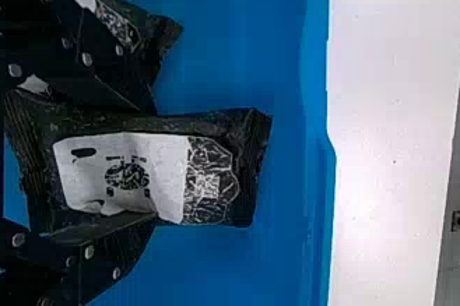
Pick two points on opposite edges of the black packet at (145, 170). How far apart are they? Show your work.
Physical span ≈ 12.4 cm
Edges: (19, 160), (256, 180)
Span in pixels = √((256 − 19)² + (180 − 160)²) = 238 px
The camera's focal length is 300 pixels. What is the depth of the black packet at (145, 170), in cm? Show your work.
Depth = focal length × physical span ÷ span in pixels = 300 × 12.4 ÷ 238 = 15.6 cm
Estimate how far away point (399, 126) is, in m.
0.261
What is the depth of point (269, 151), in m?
0.194
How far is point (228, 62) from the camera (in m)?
0.203
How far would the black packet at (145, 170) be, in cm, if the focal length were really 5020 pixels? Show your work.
Depth = focal length × physical span ÷ span in pixels = 5020 × 12.4 ÷ 238 = 261.5 cm
